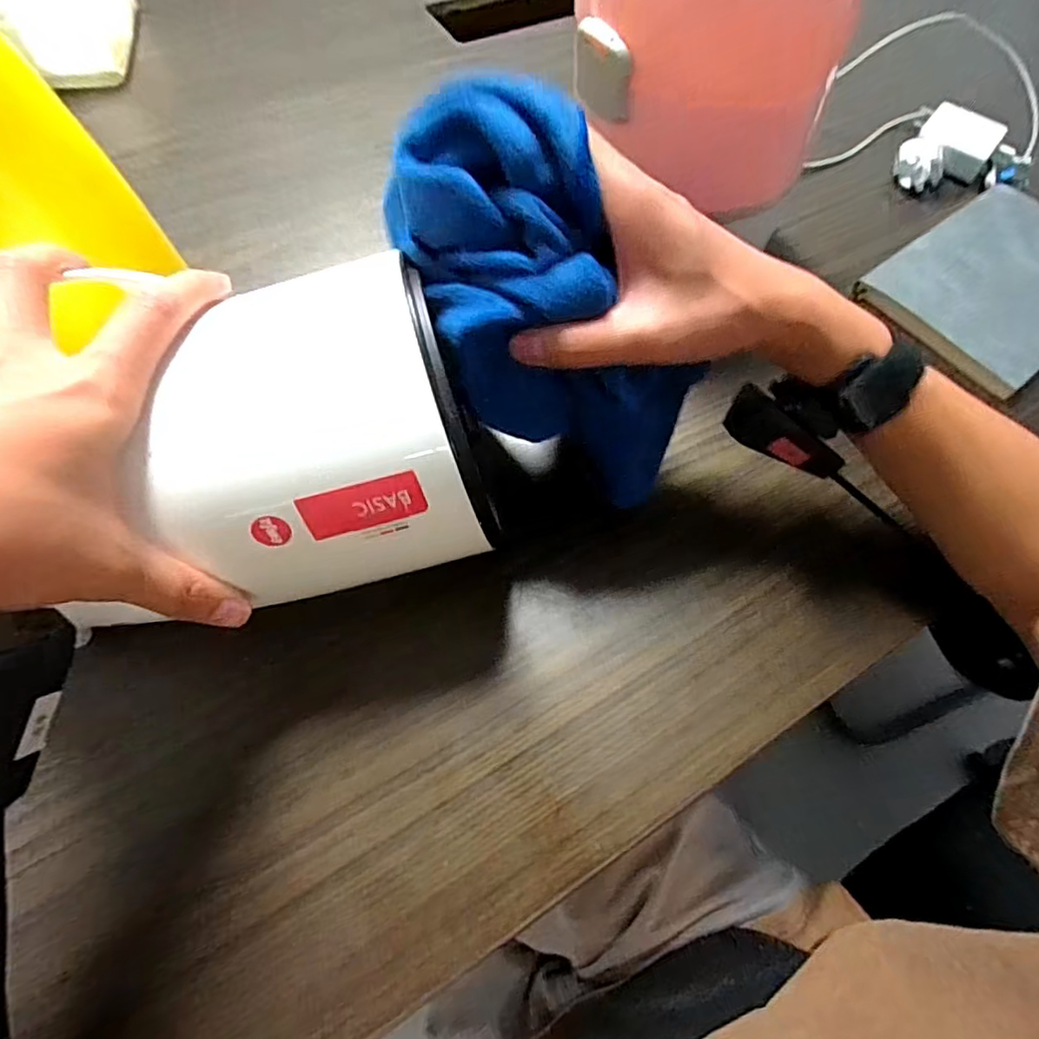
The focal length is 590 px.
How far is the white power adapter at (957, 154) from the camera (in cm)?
56.1
